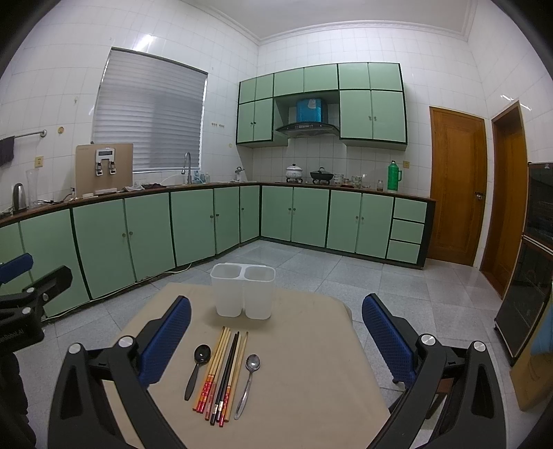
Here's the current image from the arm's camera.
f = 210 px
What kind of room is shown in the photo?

It is a kitchen with a tiled floor and tiled walls.

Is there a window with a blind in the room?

Yes, there is.

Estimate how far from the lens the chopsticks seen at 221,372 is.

0.331 m from the camera.

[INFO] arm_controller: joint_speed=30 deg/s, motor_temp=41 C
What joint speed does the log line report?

The log line reports a joint speed of 30 deg/s.

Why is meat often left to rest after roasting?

Resting lets the juices settle back through the meat, so less is lost when it is carved.

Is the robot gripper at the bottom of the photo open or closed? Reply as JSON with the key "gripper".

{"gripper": "open"}

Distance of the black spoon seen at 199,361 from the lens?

Around 0.346 m.

